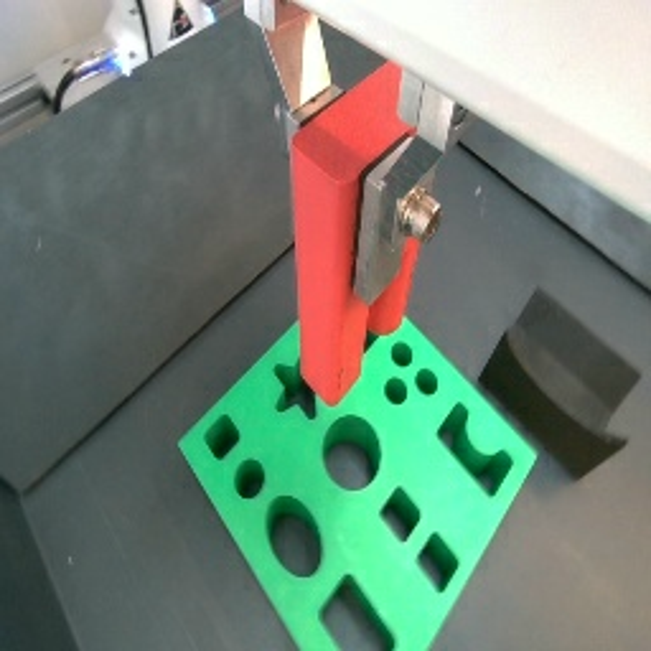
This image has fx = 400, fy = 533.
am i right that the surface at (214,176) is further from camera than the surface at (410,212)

yes

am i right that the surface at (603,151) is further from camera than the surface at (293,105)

no

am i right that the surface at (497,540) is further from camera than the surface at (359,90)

yes

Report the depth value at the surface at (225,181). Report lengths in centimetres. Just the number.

46.3

